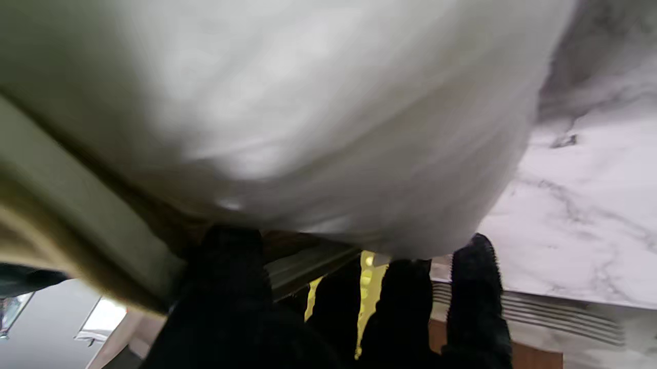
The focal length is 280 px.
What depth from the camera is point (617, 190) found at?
166 millimetres

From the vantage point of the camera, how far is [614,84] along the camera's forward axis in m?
0.117

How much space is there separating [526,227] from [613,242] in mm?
57

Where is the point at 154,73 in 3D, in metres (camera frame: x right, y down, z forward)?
(-0.035, -0.026, 0.059)

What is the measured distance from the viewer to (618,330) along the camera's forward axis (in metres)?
0.314

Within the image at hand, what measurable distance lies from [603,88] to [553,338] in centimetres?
35.3

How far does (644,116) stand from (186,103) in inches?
7.38

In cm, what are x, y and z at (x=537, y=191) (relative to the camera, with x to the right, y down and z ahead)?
(14.7, -0.3, 19.0)

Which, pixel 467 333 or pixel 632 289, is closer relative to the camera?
pixel 467 333

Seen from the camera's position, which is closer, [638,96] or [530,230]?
[638,96]

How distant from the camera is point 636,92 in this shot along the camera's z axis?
0.117m

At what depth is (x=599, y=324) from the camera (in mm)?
325

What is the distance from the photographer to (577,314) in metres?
0.339

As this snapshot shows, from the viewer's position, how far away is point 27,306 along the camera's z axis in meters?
2.810

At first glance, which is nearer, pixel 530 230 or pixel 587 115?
pixel 587 115

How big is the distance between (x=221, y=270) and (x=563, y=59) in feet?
0.506

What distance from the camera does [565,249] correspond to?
0.240 m

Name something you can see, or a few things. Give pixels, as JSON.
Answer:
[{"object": "tan hem", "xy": [77, 215]}, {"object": "white pillow", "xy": [287, 113]}]
